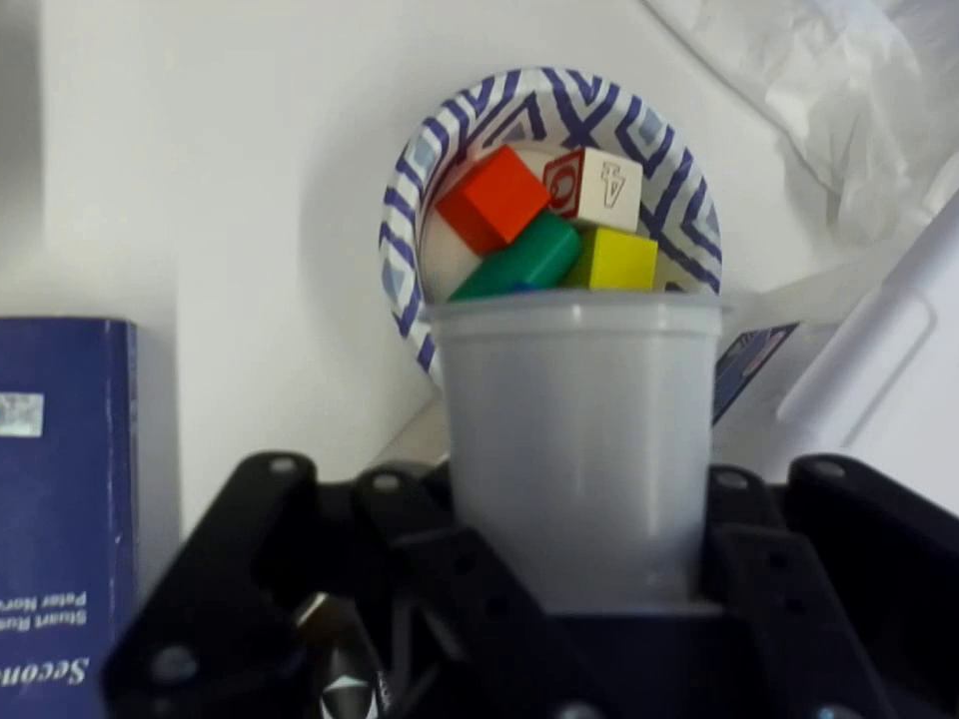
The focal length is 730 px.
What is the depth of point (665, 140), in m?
0.310
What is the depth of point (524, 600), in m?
0.089
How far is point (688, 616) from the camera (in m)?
0.096
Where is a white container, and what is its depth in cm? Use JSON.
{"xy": [574, 365], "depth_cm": 11.3}
